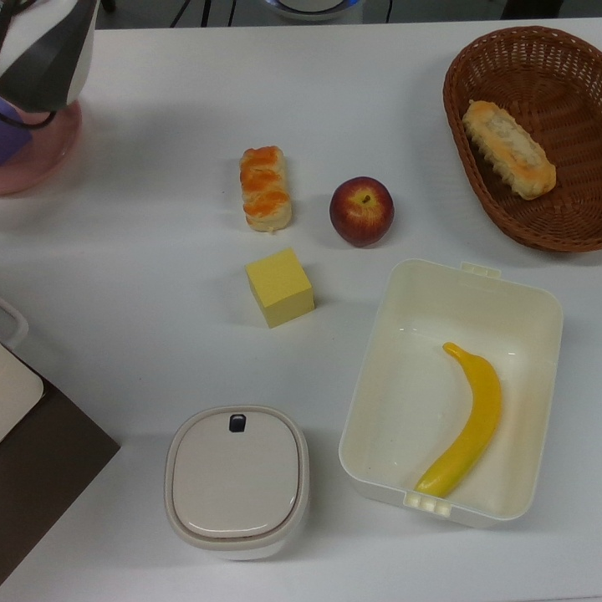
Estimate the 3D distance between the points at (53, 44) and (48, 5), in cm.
3.9
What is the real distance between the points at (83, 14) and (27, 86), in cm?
8.2
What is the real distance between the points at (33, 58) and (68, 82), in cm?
3.5
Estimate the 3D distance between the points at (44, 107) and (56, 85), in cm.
3.1
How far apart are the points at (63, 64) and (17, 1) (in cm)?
6.4
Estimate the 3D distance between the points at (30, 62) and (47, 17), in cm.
4.4
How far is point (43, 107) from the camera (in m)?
0.694
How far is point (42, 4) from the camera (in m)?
0.667
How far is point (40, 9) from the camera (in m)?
0.662
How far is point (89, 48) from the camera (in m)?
0.692
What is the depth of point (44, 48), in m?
0.658
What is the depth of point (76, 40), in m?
0.673
